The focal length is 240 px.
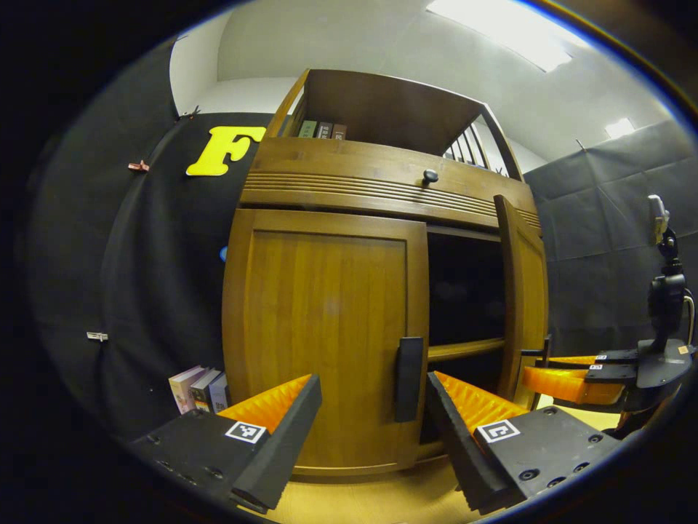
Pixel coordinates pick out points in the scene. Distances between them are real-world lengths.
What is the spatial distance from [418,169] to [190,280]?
0.729 m

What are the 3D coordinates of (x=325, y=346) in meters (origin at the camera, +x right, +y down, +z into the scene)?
(-0.032, 0.122, 0.278)

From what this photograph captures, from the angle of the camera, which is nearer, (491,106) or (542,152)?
(491,106)

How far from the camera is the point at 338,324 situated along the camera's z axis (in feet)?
0.939

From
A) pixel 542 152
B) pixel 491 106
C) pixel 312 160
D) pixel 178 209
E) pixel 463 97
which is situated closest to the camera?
pixel 312 160

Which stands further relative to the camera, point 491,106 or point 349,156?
point 491,106

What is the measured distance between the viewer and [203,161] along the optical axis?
701 mm

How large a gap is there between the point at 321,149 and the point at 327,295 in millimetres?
262

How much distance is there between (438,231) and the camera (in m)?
0.338

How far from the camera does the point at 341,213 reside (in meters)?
0.322

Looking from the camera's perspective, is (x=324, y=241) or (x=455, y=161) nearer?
(x=324, y=241)

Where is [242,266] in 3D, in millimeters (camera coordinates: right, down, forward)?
(-136, 5, 275)

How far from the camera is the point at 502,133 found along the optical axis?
1.517 ft

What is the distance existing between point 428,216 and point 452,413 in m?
0.303

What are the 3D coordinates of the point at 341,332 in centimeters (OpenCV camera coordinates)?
(-1.1, 10.2, 28.5)

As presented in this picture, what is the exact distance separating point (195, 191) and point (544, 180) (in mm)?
1726

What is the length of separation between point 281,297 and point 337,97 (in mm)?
717

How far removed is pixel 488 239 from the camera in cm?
35.0

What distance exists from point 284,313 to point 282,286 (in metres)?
0.038

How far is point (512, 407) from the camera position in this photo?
0.071m

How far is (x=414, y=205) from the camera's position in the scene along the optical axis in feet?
1.078

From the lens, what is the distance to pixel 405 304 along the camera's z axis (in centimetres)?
30.2

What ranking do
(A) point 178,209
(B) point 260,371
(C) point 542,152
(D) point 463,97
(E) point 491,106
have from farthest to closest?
(C) point 542,152 > (E) point 491,106 > (A) point 178,209 > (D) point 463,97 > (B) point 260,371
